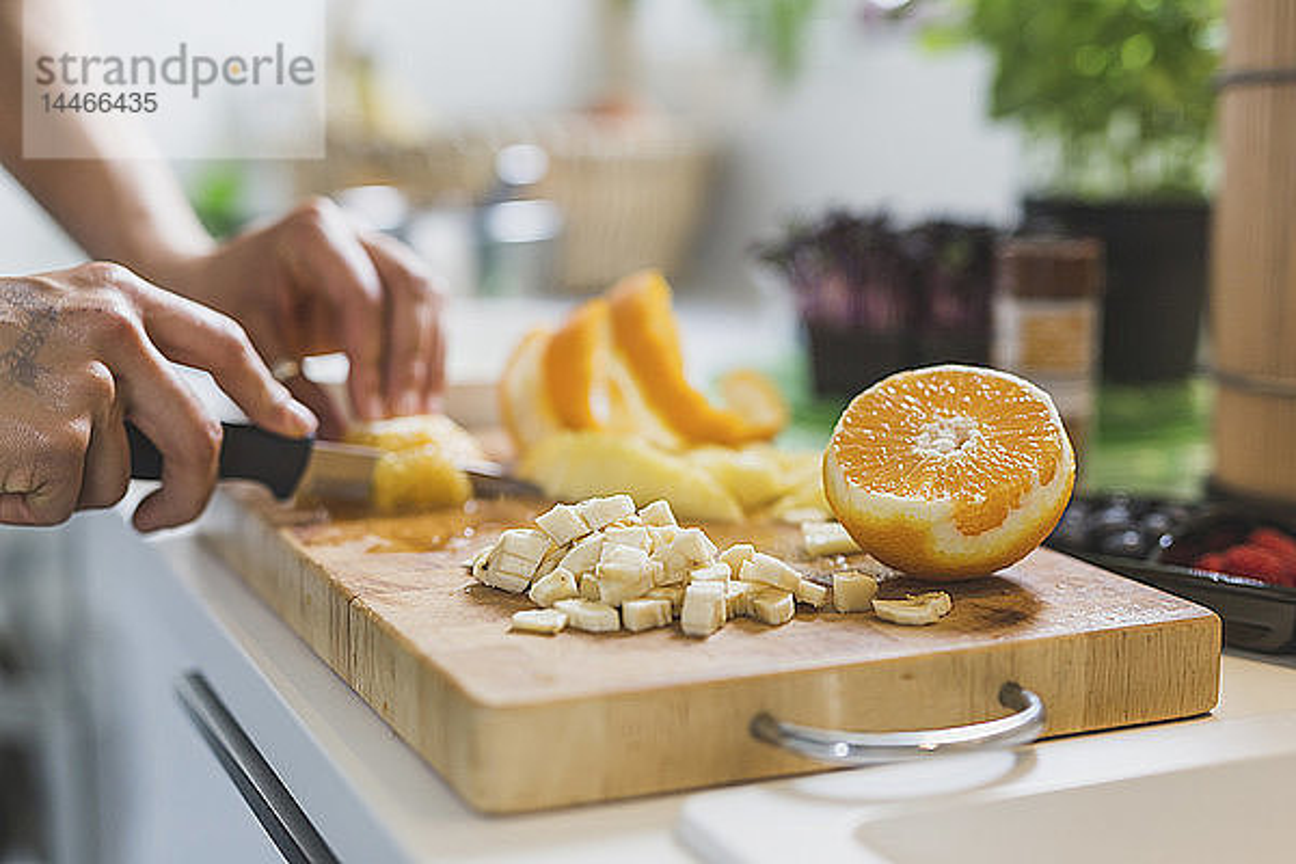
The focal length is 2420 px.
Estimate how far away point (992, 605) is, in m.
0.818
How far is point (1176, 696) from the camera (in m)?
0.803
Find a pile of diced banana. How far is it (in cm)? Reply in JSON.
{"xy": [668, 573], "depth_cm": 80.8}
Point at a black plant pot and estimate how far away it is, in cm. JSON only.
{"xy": [1141, 279], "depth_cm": 137.1}
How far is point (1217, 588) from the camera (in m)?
0.880
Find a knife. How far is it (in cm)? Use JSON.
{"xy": [307, 463], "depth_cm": 96.5}
